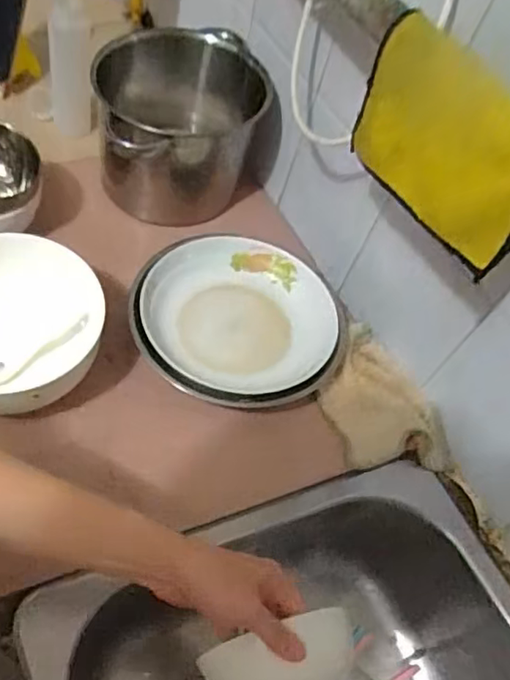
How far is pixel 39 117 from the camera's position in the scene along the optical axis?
779 millimetres

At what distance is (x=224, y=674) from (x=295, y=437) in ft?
0.790

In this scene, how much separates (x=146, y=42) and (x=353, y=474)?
0.549 meters

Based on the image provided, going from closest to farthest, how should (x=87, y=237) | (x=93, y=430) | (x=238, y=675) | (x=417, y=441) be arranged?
1. (x=238, y=675)
2. (x=93, y=430)
3. (x=417, y=441)
4. (x=87, y=237)

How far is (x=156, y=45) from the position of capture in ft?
2.398

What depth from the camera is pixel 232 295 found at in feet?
2.106

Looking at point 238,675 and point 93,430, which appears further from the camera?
point 93,430

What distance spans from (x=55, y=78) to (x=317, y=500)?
0.631m

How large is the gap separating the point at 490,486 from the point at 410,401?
0.105 m

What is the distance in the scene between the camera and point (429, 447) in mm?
583

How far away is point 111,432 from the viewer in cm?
52.5

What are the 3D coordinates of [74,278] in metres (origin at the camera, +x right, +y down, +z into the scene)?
(-0.184, -0.058, 0.566)

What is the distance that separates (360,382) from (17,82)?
0.635 metres

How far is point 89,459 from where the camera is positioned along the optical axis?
503 mm

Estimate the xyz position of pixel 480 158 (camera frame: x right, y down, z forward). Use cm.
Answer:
(13.2, -10.5, 41.6)

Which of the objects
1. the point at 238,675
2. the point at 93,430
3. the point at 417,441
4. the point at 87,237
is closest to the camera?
the point at 238,675

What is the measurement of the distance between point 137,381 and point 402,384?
0.874ft

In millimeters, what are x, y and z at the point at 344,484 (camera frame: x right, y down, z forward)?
(79, 143, 559)

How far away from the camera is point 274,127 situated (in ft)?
2.426

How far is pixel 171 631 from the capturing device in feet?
1.778

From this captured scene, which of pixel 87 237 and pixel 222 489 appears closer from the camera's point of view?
pixel 222 489

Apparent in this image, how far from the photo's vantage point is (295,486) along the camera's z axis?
0.545 m

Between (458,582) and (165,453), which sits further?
(458,582)
